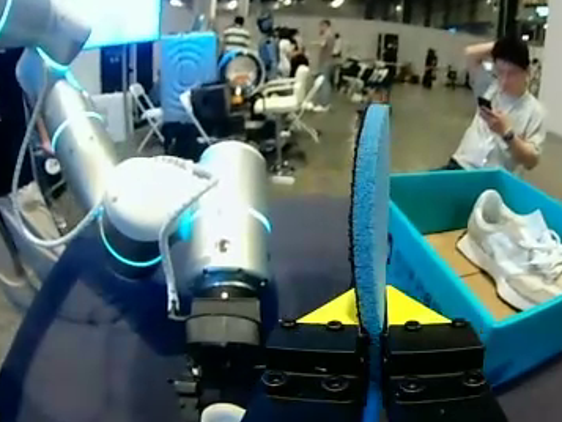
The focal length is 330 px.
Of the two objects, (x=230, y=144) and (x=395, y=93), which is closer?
(x=230, y=144)

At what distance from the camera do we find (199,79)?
9.313ft

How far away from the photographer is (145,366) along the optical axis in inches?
15.36

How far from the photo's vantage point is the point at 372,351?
93 mm

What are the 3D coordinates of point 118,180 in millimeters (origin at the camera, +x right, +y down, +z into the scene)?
(-186, -27, 343)

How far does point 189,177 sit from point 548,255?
1.654 feet

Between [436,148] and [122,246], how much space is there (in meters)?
3.844

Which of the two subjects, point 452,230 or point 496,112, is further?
point 496,112

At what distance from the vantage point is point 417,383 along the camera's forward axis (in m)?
0.070

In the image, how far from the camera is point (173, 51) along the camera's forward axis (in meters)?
2.742

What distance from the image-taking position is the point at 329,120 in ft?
16.091

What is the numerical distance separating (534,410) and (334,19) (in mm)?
7081

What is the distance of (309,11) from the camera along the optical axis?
6.128 m

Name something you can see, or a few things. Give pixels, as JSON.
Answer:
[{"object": "insole", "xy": [370, 189]}]

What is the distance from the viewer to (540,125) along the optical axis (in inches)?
47.54

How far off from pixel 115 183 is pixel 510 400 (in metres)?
0.517

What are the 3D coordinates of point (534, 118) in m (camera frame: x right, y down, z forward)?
(1.202, -0.428, 1.206)
